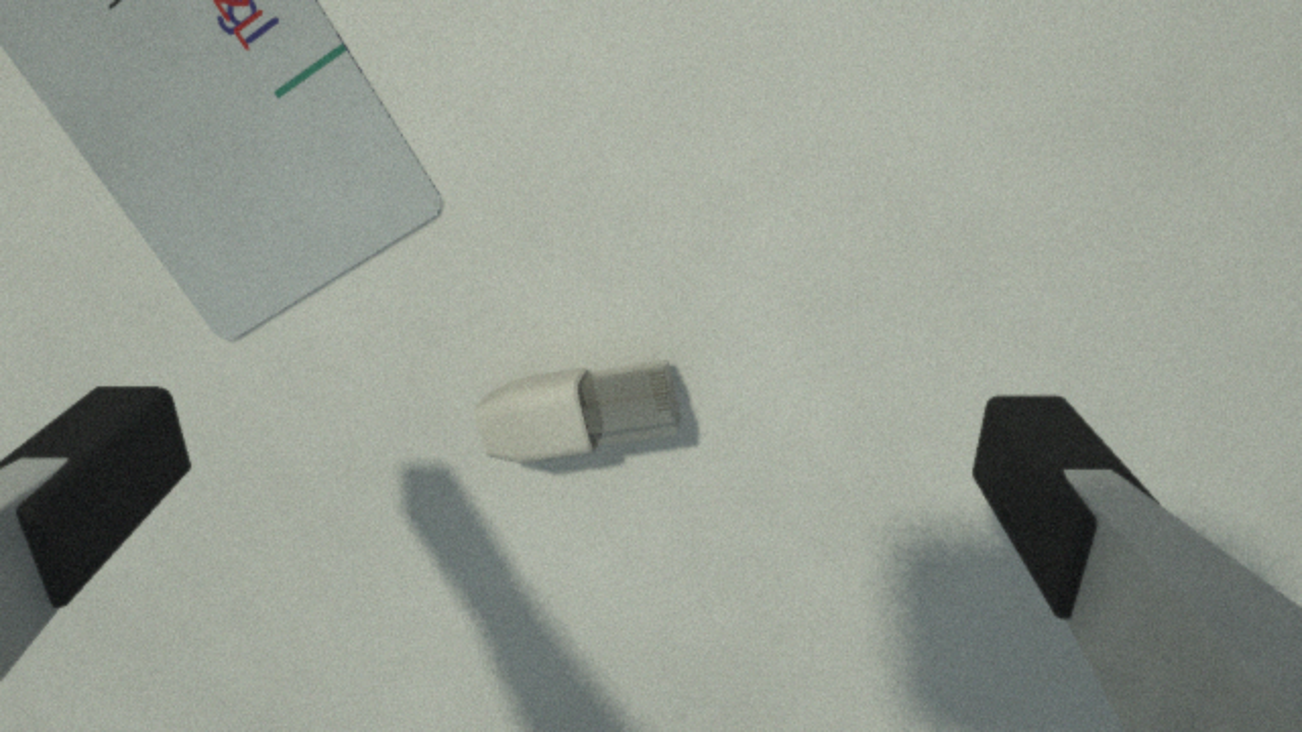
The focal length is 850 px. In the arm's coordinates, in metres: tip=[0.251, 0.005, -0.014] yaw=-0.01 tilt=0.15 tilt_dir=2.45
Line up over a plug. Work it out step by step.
Plug: at (576, 411)
Going straight down, the gripper lands at: (628, 331)
Error right in the image ~ -0.007 m
Error up in the image ~ -0.011 m
Image right, in the arm's axes = (cos(yaw), sin(yaw)) = (cos(-0.01), sin(-0.01)) = (1.000, -0.010)
Image up, in the arm's axes = (-sin(yaw), cos(yaw)) = (0.010, 1.000)
Move = error right * image right + error up * image up = -0.007 * (1.000, -0.010) + (-0.011) * (0.010, 1.000) = (-0.007, -0.011) m
Target = tip + move = (0.251, 0.005) + (-0.007, -0.011) = (0.244, -0.006) m
Distance to move = sqrt((-0.007)**2 + (-0.011)**2) = 0.013 m
Already lined up (within 0.02 m)? 0.013 < 0.02, so yes
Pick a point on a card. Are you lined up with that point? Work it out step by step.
Card: at (226, 139)
Going straight down, the gripper lands at: (628, 331)
Error right in the image ~ -0.070 m
Error up in the image ~ 0.031 m
Image right, in the arm's axes = (cos(yaw), sin(yaw)) = (cos(-0.01), sin(-0.01)) = (1.000, -0.010)
Image up, in the arm's axes = (-sin(yaw), cos(yaw)) = (0.010, 1.000)
Move = error right * image right + error up * image up = -0.070 * (1.000, -0.010) + 0.031 * (0.010, 1.000) = (-0.070, 0.032) m
Target = tip + move = (0.251, 0.005) + (-0.070, 0.032) = (0.181, 0.037) m
Distance to move = sqrt((-0.070)**2 + 0.032**2) = 0.077 m
Lined up (within 0.02 m)? 0.077 >= 0.02, so no
